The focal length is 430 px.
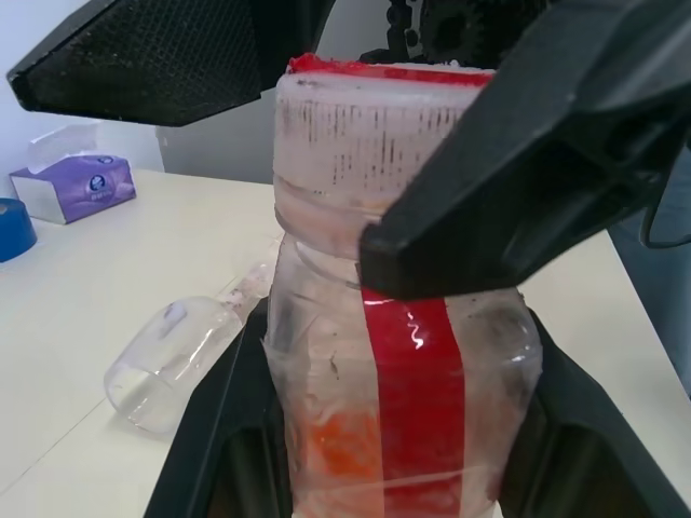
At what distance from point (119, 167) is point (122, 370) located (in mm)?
472

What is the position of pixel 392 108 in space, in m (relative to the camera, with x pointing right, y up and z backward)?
(0.006, 0.019, -0.052)

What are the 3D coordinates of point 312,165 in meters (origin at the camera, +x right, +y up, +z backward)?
(-0.004, 0.013, -0.056)

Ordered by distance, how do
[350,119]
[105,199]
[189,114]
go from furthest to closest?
1. [105,199]
2. [189,114]
3. [350,119]

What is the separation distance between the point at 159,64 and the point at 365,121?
0.041 metres

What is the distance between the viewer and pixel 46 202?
581 mm

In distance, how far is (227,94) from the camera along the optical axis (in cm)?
8.5

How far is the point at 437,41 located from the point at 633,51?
5.4 cm

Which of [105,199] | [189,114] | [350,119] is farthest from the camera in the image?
[105,199]

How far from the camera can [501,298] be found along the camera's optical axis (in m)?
0.063

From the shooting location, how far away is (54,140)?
1.929 ft

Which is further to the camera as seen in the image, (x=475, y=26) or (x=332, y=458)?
(x=475, y=26)

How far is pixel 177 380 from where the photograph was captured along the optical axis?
0.274 m

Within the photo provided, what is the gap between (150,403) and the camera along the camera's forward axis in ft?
0.909

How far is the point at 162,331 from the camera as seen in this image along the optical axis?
276mm

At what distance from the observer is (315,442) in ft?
0.200

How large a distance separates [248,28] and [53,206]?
0.627m

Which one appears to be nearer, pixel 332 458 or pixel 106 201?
pixel 332 458

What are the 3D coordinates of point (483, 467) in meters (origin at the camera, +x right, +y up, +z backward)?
(0.020, -0.030, -0.063)

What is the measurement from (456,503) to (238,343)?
42 millimetres

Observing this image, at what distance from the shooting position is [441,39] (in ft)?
0.313

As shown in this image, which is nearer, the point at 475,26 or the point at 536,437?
the point at 536,437
